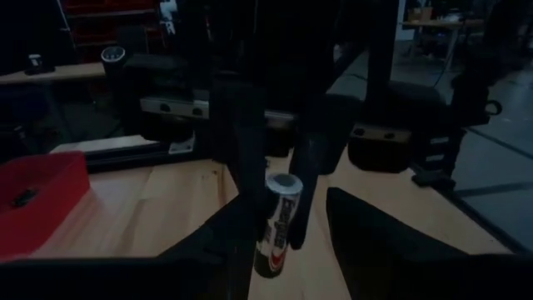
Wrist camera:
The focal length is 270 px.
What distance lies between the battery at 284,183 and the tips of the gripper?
About 8 millimetres.
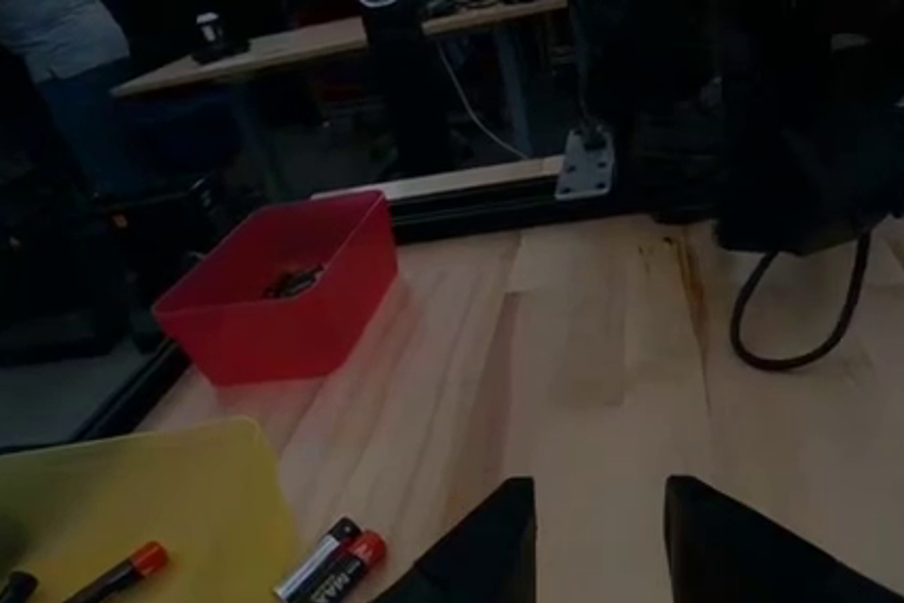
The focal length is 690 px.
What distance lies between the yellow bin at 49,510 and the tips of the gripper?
About 378 millimetres.
